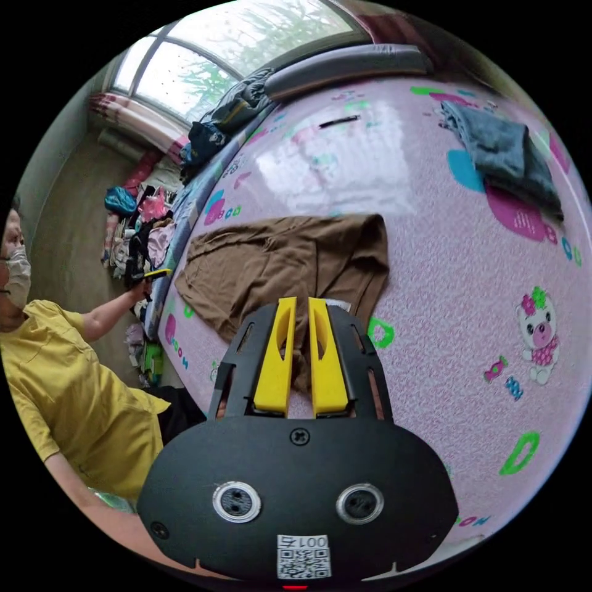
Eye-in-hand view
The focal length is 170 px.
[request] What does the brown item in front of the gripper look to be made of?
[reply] It looks like soft fabric.
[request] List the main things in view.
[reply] Gripper, brown garment, blue-grey garment, pink printed mat, person in a mask, clothes pile, window
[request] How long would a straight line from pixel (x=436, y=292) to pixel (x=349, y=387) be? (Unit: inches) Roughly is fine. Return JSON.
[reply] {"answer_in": 9}
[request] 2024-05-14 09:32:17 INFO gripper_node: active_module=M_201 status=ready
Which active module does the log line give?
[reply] The log gives the active module as M_201.
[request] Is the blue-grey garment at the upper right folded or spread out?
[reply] It is folded.
